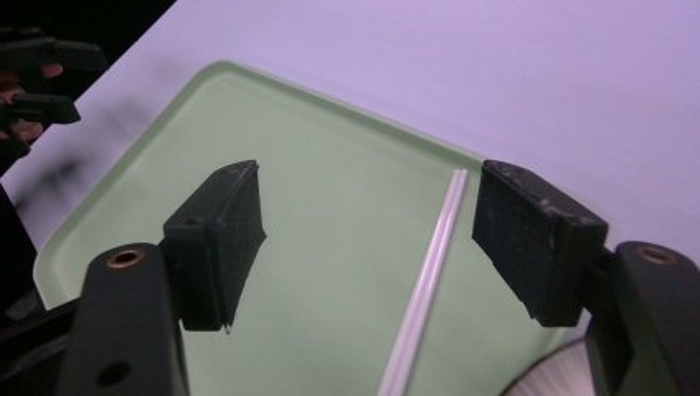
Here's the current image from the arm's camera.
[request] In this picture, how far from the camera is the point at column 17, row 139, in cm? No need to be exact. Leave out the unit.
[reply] 34
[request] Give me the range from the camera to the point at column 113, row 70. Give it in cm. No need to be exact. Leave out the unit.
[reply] 49
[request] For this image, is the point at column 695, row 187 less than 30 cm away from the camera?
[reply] yep
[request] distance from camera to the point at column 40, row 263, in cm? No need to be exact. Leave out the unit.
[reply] 32
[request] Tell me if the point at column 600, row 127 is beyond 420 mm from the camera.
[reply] nope
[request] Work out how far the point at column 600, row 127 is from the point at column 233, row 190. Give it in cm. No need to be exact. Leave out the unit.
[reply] 21
